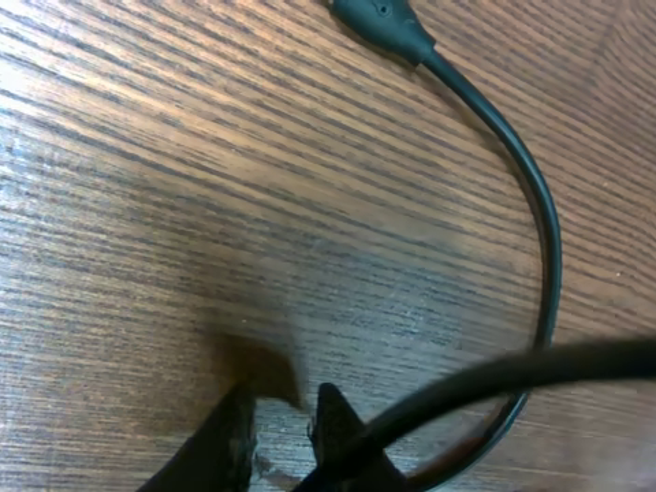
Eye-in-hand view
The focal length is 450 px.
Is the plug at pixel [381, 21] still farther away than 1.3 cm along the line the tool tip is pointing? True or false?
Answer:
True
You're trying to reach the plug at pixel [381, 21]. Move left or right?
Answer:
Right, judging by the image.
